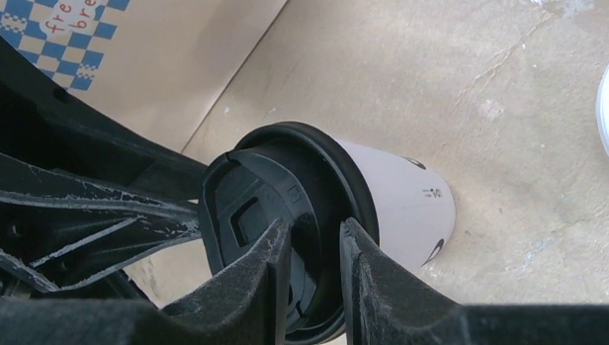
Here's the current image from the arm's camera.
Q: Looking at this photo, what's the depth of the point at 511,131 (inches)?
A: 8.7
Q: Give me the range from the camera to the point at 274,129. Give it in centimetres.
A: 16.5
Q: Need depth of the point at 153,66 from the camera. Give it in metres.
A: 0.323
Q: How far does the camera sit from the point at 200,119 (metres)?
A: 0.390
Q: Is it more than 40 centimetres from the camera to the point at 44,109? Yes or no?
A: no
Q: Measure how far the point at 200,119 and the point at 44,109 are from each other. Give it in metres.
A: 0.208
